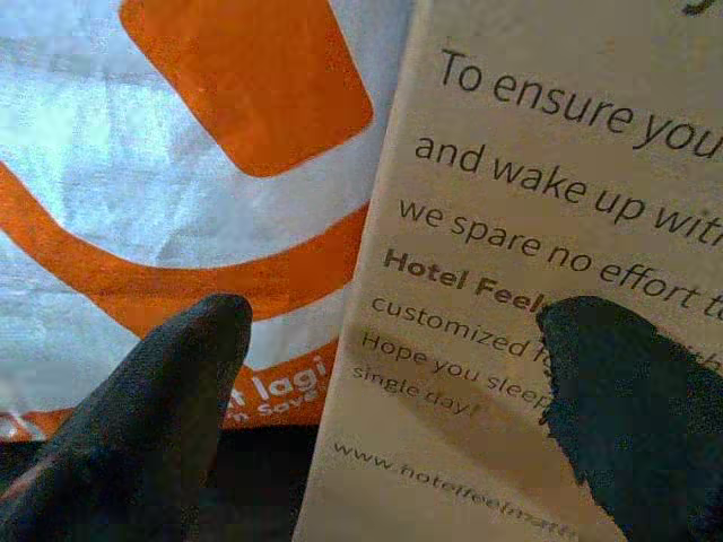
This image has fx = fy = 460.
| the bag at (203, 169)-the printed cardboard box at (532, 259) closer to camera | the printed cardboard box |
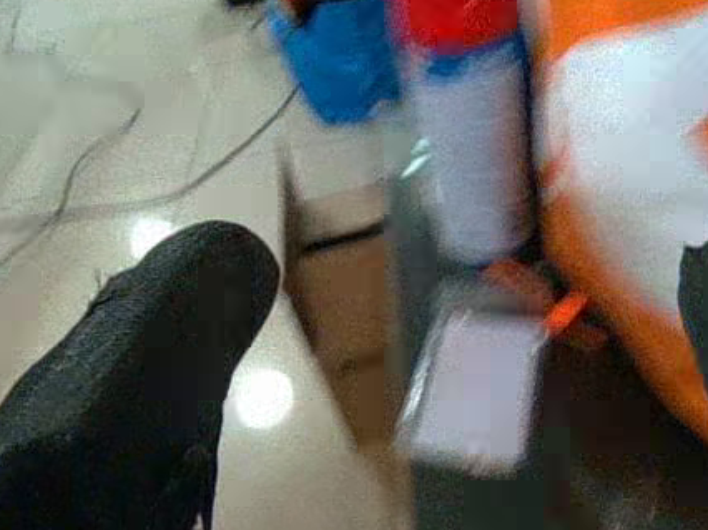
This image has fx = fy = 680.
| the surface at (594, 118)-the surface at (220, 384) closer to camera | the surface at (220, 384) |
